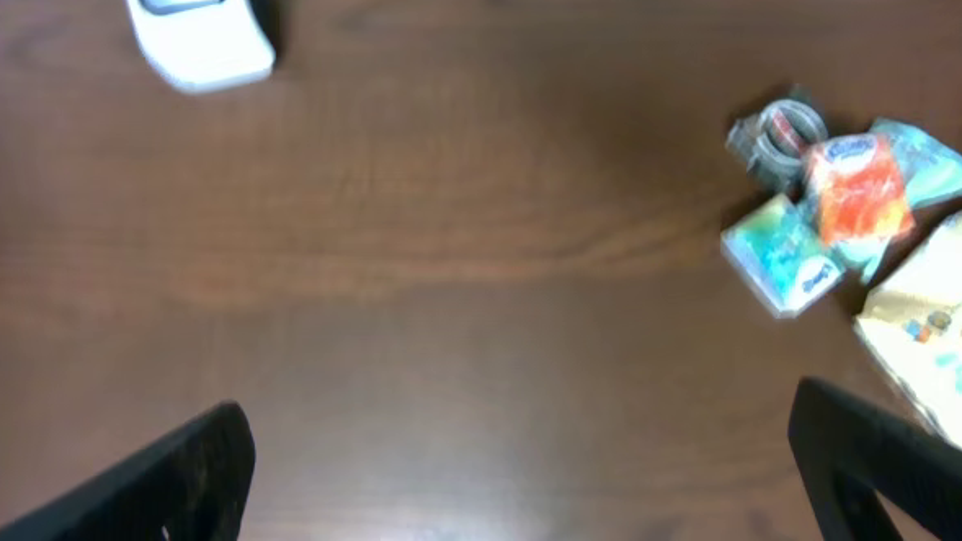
To center on the packet near [774, 249], the arm must translate right.
Distance from the claw tips to the orange pack near [858, 183] is estimated at 37.9 centimeters.
